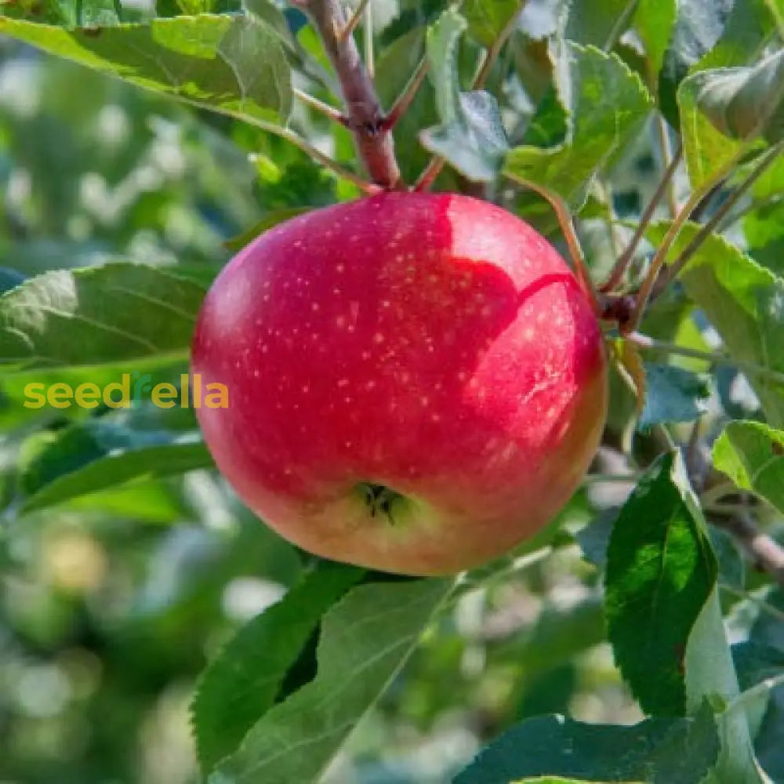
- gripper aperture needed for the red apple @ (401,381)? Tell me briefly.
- Something like 7.9cm.
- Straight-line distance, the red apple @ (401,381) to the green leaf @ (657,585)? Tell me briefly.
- Straight line: 7.8cm.
